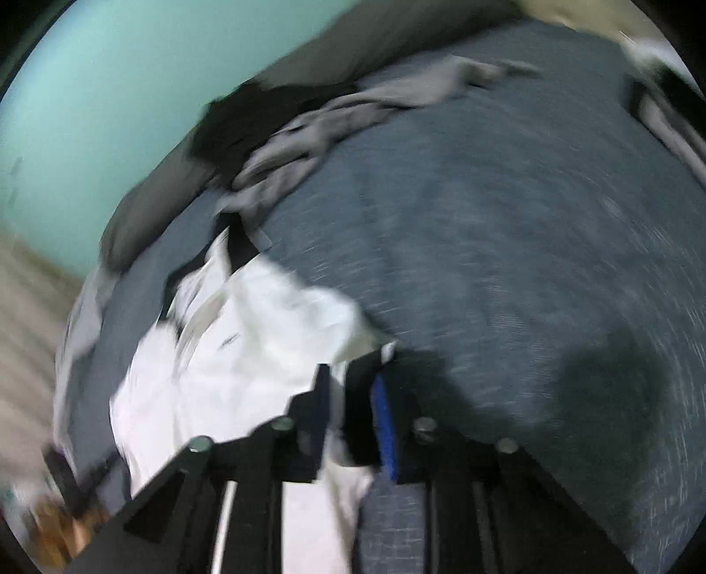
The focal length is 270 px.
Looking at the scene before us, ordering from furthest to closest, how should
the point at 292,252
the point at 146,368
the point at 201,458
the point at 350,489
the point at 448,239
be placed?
1. the point at 146,368
2. the point at 292,252
3. the point at 448,239
4. the point at 350,489
5. the point at 201,458

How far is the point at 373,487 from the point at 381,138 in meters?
0.37

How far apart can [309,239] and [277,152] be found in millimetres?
204

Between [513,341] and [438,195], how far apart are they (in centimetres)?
13.7

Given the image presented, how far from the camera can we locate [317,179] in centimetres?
33.3

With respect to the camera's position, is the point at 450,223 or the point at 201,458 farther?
the point at 450,223

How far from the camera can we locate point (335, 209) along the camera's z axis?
0.27m

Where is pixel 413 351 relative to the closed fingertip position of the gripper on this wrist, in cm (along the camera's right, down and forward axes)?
(3.6, -0.8, 3.0)

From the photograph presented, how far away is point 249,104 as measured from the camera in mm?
522

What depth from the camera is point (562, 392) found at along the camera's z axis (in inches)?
3.95

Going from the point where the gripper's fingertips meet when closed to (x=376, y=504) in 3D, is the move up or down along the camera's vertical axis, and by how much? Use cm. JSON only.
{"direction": "down", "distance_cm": 7.8}

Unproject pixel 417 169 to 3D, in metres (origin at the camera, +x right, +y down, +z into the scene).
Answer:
(0.064, -0.131, 0.238)

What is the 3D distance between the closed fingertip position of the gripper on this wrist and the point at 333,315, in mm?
57

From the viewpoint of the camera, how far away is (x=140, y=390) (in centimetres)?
31.1

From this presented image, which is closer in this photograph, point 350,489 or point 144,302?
point 350,489

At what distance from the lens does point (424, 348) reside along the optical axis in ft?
0.51

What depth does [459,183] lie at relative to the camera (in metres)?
0.20

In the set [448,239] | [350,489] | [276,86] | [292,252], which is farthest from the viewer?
[276,86]

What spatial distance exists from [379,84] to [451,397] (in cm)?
45.9

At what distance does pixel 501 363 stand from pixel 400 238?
0.398ft

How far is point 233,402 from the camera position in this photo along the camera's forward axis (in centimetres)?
20.2

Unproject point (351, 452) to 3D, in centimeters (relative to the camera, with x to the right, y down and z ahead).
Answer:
(0.0, 7.0, 11.5)

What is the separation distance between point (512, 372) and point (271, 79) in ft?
2.64

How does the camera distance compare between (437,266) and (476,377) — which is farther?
(437,266)

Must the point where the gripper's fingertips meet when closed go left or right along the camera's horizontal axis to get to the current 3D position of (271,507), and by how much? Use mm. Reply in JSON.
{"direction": "left", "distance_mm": 20}

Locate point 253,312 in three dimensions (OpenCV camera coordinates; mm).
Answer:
(-90, 8, 236)

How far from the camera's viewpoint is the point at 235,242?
31.1 cm
